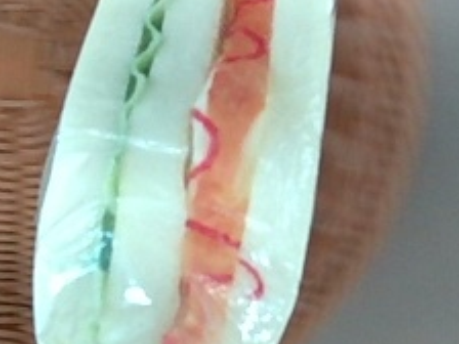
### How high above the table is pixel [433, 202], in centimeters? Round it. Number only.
0

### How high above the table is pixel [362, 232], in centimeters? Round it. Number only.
6

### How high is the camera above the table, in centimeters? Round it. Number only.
31

